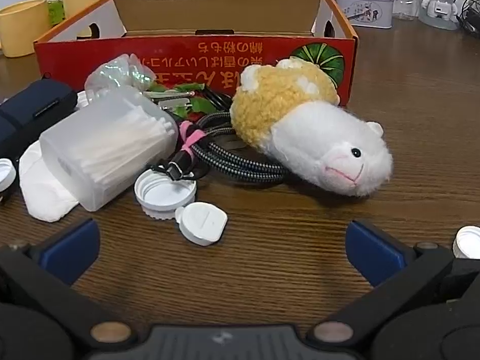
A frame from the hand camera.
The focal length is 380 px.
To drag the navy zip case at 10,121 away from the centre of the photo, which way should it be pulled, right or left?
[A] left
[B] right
[A]

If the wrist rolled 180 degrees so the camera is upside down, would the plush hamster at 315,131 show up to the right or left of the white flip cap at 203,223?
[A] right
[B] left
[B]

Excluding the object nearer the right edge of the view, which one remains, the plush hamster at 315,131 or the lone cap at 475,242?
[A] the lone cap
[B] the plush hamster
[B]

